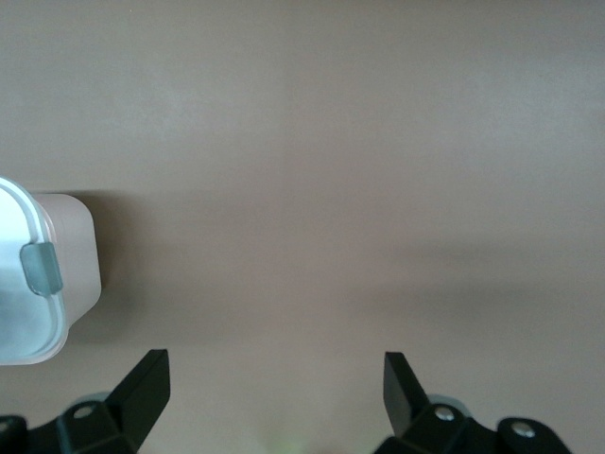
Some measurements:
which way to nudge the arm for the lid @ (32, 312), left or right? Left.
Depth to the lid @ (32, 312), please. 0.442m.
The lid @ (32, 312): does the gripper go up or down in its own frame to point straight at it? Down.
